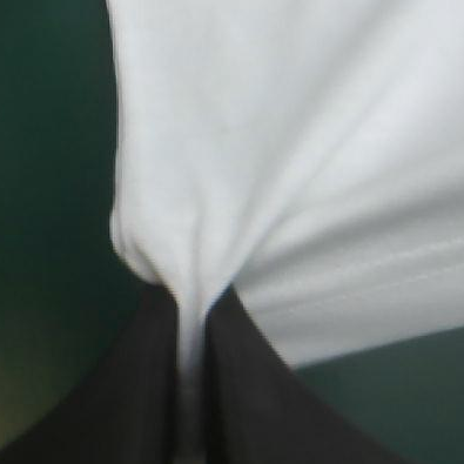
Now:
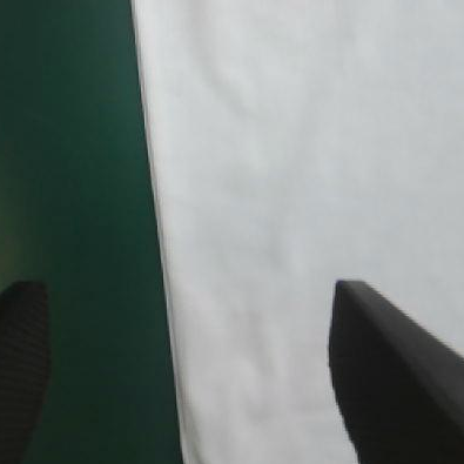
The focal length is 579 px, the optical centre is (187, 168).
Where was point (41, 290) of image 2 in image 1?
on the gripper
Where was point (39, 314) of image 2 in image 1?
on the gripper
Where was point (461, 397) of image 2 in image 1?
on the gripper
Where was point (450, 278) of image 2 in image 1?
out of view
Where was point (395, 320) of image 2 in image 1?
on the gripper
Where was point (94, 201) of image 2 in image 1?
out of view
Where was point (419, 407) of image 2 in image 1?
on the gripper
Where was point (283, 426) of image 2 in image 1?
out of view
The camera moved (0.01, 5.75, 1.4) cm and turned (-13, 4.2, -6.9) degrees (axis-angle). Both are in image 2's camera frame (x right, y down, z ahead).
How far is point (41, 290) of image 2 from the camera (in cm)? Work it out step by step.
Same point in image 1: it moves with the camera, so can't triangulate
Depth ≈ 11.3 cm
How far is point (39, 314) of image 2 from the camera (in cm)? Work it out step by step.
Same point in image 1: it moves with the camera, so can't triangulate
Depth ≈ 11.1 cm
